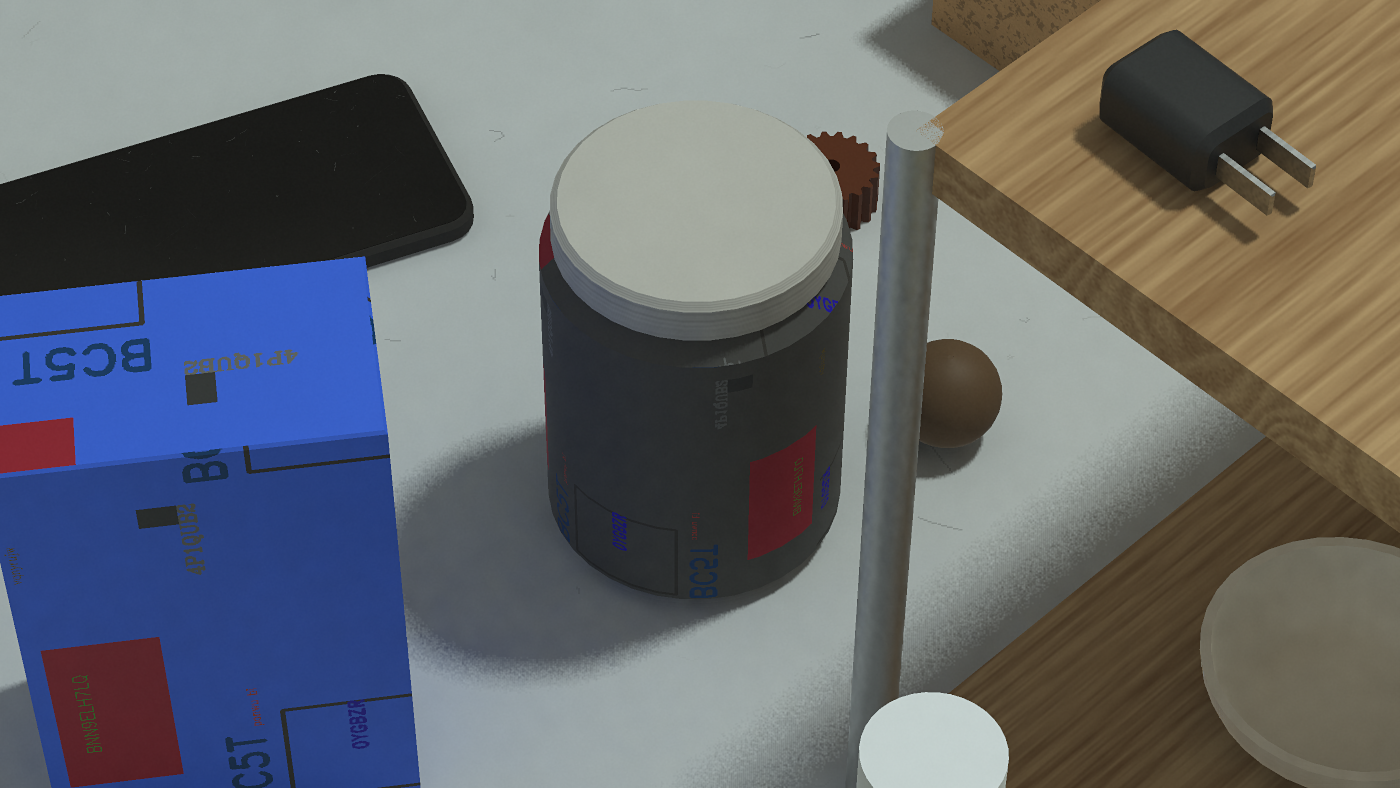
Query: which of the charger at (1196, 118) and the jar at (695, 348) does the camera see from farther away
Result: jar
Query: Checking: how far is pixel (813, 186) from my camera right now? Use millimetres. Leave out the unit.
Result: 972
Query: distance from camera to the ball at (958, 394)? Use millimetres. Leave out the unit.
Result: 1054
